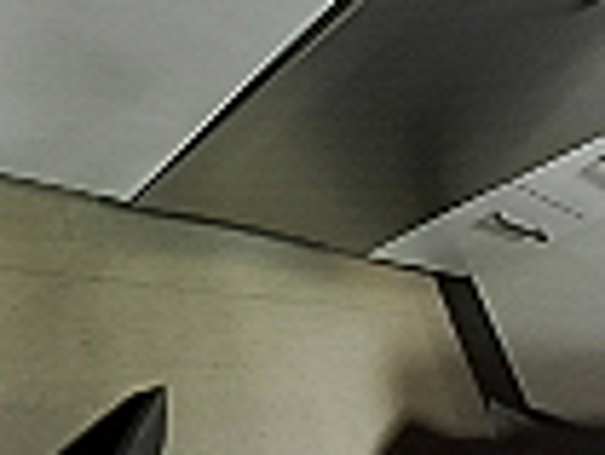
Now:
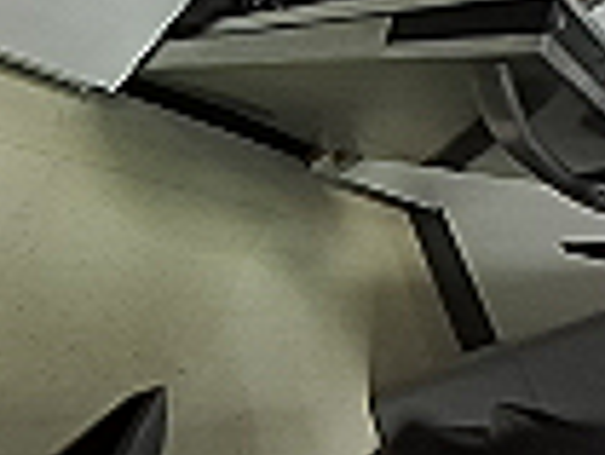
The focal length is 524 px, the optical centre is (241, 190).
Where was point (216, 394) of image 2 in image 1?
out of view
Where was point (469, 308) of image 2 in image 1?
[503, 383]
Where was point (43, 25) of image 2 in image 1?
[51, 150]
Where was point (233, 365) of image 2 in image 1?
out of view
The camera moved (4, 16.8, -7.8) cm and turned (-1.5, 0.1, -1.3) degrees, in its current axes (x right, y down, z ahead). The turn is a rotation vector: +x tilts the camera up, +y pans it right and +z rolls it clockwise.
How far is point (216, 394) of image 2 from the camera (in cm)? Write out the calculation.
Same point in image 1: out of view, so can't triangulate
Depth by eye ≈ 88.3 cm
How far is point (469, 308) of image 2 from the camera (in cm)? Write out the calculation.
Same point in image 1: (503, 383)
Lens distortion: small
Without the rotation = (503, 383) rotated by (1.5, -0.1, 1.3) degrees = (495, 373)
Disparity in y = 373 − 308 = 65 px
Pixels from centre = 373 − 190 = 183 px
Depth = (focal length × move down − pixels from centre × move ahead) ÷ disparity = (524 × 16.8 − 183 × (-7.8)) ÷ 65 = (8803.2 − (-1427.4)) ÷ 65 = 10230.6 ÷ 65 = 157.4 cm
